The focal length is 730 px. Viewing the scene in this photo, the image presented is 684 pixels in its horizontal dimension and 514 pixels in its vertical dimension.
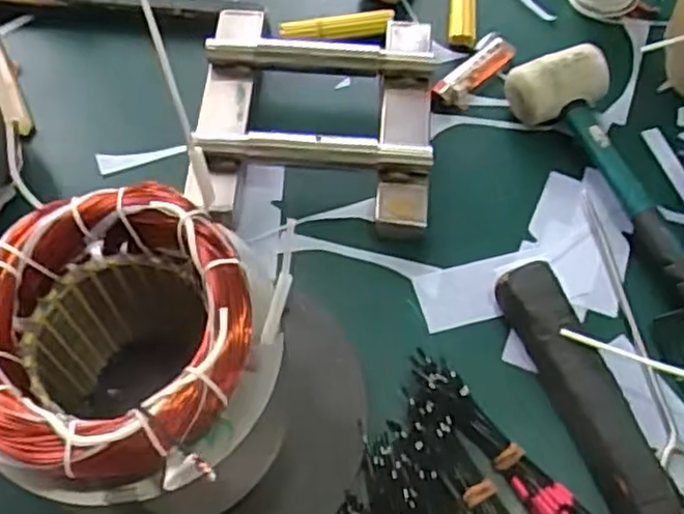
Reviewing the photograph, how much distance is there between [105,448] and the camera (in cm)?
29.2

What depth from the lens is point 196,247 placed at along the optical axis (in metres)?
0.338

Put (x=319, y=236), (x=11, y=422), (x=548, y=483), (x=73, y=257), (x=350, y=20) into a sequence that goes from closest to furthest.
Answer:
1. (x=11, y=422)
2. (x=73, y=257)
3. (x=548, y=483)
4. (x=319, y=236)
5. (x=350, y=20)

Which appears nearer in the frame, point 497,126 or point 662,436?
point 662,436

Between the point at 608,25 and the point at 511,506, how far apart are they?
429mm

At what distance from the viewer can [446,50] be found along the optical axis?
0.622m

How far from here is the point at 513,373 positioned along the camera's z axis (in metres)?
0.495

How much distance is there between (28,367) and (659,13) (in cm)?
59.1

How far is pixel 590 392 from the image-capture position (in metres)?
0.454

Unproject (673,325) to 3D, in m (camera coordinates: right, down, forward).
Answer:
(0.225, 0.047, 0.492)

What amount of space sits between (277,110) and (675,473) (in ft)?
1.304

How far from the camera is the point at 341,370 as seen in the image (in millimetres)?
479

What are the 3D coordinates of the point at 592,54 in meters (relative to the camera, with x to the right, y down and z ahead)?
(0.195, -0.158, 0.565)

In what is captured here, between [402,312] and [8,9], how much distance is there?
42.6 centimetres

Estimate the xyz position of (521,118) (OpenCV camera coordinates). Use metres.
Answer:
(0.142, -0.110, 0.575)

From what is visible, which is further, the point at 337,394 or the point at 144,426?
the point at 337,394

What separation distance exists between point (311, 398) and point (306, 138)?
18.6 cm

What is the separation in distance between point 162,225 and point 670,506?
329 mm

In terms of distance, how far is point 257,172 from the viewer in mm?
539

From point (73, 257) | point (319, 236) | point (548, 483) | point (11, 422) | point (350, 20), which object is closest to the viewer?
point (11, 422)

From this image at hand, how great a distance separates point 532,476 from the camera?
445 millimetres

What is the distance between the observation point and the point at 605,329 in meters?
0.504

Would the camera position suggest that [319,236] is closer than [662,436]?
No
